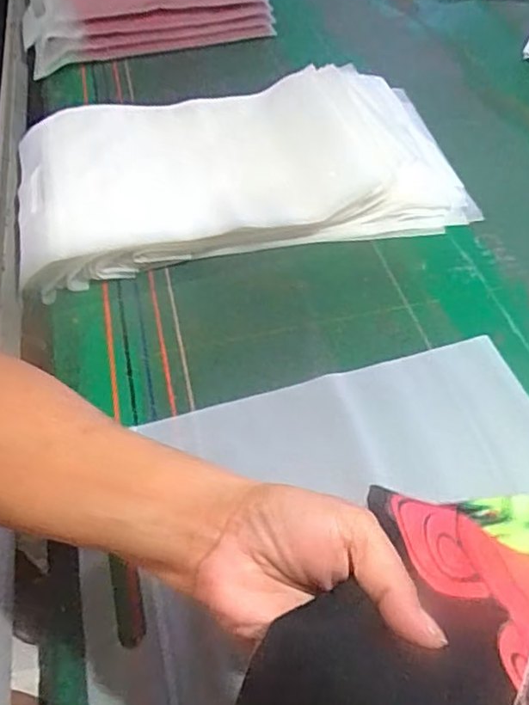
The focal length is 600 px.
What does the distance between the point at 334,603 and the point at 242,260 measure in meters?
0.42

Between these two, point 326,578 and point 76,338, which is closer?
point 326,578

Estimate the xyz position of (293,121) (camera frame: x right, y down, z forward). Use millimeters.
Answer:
(35, -275, 711)

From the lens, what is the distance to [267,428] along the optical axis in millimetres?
520

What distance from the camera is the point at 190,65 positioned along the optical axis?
933 mm

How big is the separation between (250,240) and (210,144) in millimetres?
153

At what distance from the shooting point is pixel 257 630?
0.836 ft

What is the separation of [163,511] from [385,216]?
449 mm

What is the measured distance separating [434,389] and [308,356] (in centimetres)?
11.3

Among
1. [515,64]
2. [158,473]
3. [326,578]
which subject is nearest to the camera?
[326,578]

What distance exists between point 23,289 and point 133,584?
0.34 metres

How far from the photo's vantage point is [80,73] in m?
0.86

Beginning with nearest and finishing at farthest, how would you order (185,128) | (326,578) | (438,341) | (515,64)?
(326,578) < (438,341) < (185,128) < (515,64)

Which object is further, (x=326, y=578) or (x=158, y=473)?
(x=158, y=473)

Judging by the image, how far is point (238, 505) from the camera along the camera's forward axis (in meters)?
0.27

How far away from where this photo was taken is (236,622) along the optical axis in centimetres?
25.7

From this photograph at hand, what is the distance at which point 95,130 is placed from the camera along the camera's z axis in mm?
694

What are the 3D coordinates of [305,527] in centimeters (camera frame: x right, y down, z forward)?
(1.8, 7.6, 26.2)

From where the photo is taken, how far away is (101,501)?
291 millimetres

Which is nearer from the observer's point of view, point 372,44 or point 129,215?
point 129,215

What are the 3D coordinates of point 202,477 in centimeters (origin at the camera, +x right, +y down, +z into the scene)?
(-2.9, 6.0, 28.7)

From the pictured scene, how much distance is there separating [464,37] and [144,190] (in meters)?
0.66

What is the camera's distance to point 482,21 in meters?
0.95
